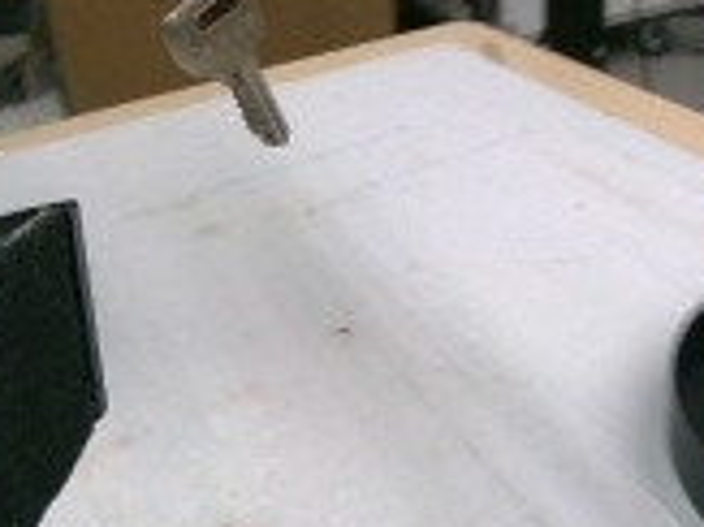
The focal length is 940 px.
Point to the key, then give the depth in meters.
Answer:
[226,45], 0.244 meters

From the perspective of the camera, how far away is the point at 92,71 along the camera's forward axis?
6.676ft

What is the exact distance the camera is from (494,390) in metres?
0.37

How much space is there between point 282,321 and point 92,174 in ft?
0.70

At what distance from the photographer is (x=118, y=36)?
6.575 ft

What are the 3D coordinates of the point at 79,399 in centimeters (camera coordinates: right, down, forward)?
(-2.5, 1.3, 9.3)

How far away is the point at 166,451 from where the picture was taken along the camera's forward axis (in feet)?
1.20

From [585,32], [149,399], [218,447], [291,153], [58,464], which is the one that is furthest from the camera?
[585,32]

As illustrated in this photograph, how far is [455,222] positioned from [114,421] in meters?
0.20

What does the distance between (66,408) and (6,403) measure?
11 millimetres

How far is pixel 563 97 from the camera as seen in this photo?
2.033 ft

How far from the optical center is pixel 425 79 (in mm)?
669

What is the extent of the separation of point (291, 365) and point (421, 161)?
19.7cm

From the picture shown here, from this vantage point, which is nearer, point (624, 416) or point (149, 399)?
point (624, 416)

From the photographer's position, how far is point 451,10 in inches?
98.11

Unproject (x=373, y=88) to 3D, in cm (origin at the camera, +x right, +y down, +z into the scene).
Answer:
(1.6, -12.4, 66.1)

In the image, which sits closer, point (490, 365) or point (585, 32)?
point (490, 365)

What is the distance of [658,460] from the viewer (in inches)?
12.97
